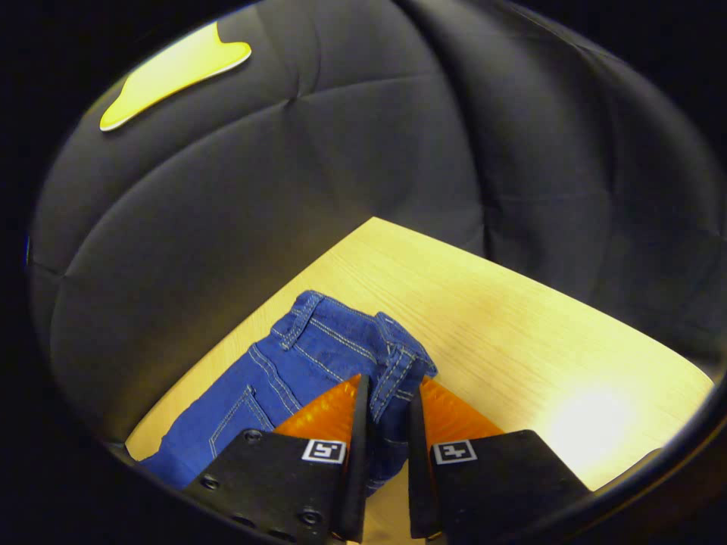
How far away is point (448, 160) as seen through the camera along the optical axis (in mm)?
425

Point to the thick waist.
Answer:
[382,356]

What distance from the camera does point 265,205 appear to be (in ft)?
0.912

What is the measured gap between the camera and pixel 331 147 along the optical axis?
0.280 meters

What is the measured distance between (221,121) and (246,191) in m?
0.108

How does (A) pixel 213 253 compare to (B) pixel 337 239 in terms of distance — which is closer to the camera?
(A) pixel 213 253

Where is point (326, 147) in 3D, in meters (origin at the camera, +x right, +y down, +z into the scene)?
(-0.051, -0.185, 0.277)

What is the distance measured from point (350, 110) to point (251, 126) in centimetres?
13.4

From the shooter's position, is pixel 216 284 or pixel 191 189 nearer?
pixel 191 189

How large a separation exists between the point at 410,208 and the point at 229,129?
34.7 cm

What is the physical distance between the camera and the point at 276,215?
294 mm

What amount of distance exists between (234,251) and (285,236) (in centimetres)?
7.5

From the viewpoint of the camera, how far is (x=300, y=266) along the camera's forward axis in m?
0.364

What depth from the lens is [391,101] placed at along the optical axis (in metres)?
0.274

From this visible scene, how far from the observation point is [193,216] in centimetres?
22.5

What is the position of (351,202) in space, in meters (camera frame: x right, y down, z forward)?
(-0.019, -0.121, 0.354)

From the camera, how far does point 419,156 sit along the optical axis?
37.8 cm
